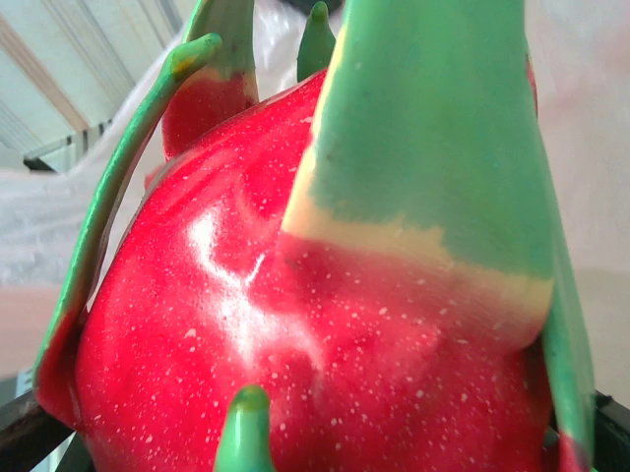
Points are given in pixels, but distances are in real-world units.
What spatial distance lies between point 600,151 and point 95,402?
0.543 m

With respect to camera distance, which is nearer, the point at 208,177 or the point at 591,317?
the point at 208,177

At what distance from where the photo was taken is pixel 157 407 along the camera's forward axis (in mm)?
62

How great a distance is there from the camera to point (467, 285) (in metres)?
0.061

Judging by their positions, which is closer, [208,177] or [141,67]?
[208,177]

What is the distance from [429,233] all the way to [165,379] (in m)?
0.048

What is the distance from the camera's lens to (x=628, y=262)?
1.197 feet

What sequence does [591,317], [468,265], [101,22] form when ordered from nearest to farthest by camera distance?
[468,265] → [591,317] → [101,22]

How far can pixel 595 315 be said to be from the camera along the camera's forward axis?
34.4 centimetres

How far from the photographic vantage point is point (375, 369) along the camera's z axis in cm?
5.9

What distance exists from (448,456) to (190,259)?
0.172 feet

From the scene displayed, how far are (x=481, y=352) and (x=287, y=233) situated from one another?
3.7 cm

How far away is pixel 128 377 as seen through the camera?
0.213ft

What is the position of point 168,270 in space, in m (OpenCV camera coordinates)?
(-0.025, 0.006, 0.066)

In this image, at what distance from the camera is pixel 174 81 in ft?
0.239

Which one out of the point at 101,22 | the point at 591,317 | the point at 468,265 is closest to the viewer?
the point at 468,265

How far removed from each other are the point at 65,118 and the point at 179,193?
73.6 centimetres

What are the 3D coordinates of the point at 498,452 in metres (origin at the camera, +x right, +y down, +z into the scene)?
(0.030, 0.036, 0.063)

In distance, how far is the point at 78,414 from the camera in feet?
0.233

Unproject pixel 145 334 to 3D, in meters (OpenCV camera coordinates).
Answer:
(-0.028, 0.017, 0.065)

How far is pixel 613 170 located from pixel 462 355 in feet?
1.593

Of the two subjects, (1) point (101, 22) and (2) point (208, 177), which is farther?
(1) point (101, 22)

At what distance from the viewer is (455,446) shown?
0.061 m
